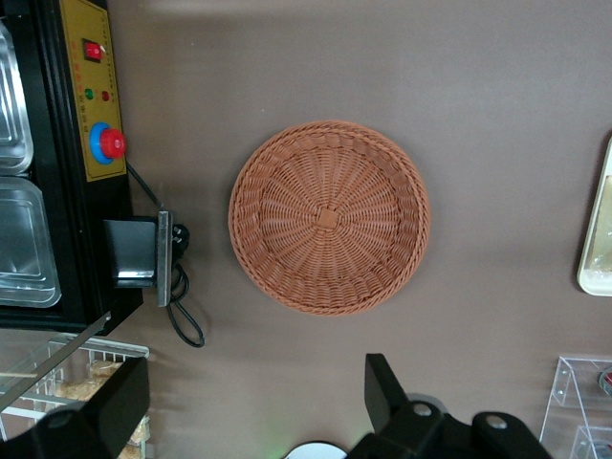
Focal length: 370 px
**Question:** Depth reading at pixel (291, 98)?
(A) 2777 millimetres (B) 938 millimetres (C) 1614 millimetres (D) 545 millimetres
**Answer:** D

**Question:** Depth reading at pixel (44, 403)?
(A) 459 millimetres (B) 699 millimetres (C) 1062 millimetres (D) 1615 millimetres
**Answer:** B

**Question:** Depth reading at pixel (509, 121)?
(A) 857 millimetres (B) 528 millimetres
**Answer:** B

